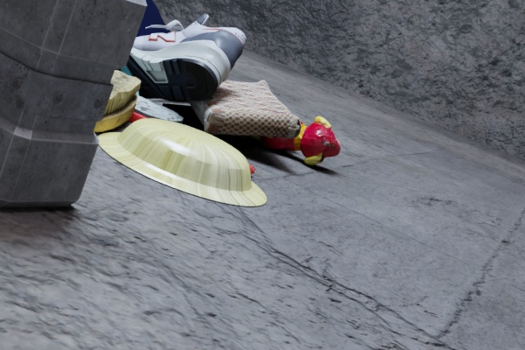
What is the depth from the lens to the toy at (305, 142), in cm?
112.8
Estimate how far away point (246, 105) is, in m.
1.050
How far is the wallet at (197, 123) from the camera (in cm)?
107.1
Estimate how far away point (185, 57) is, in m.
1.060
